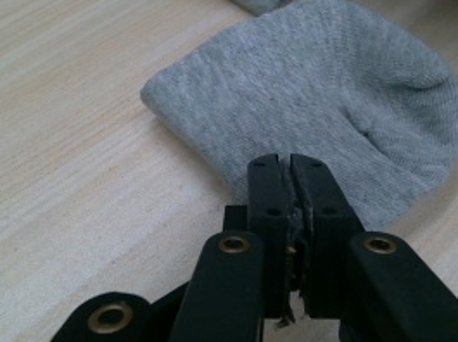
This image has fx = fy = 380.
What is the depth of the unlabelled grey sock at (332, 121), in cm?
11.1
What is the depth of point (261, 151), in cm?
10.3
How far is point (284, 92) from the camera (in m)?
0.108
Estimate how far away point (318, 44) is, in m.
0.114
